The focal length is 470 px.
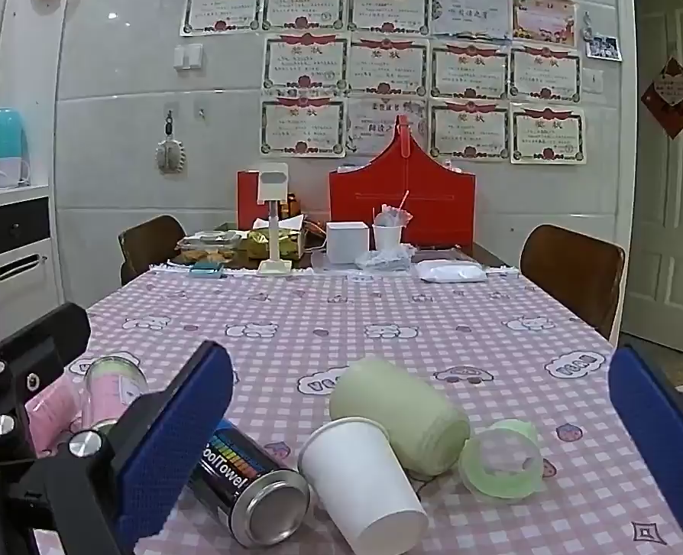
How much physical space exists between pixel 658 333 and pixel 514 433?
2400mm

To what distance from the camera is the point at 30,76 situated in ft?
4.53

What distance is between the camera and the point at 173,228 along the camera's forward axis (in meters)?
1.34

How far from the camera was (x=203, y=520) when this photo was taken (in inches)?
12.29

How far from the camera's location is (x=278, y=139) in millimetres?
1452

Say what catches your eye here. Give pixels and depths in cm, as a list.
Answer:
- pale green cup (400, 414): 35.8 cm
- white paper cup (362, 487): 28.2 cm
- pink canister (112, 390): 36.6 cm
- green tape roll (503, 459): 33.9 cm

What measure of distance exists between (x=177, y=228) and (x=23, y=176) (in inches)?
29.26

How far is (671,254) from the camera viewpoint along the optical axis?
79.55 inches

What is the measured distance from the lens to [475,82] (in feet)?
4.56

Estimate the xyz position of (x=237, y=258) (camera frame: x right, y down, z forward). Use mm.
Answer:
(-251, -41, 1128)

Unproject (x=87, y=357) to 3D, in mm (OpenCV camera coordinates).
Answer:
(-343, 116, 565)

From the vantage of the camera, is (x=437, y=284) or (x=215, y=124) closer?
(x=437, y=284)

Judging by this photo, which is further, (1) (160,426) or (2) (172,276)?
(2) (172,276)

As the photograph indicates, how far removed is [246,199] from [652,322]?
2181 mm

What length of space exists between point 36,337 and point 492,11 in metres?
1.61

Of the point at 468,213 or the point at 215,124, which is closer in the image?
the point at 468,213

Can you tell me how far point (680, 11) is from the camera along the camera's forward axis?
65.08 inches

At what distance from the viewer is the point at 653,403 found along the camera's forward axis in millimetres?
81
